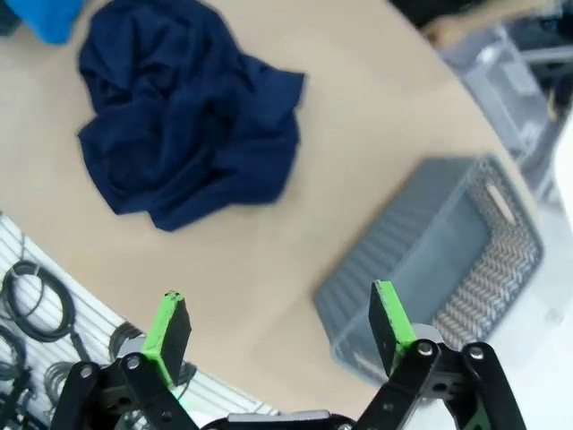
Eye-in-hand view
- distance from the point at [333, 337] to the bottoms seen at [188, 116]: 11.0 in
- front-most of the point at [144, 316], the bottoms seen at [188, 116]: the bottoms seen at [188, 116]
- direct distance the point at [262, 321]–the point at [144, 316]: 6.6 in
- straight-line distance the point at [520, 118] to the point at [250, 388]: 75.0 in
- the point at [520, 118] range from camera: 56.5 in
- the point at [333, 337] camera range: 13.3 in
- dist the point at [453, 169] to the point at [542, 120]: 66.2 in
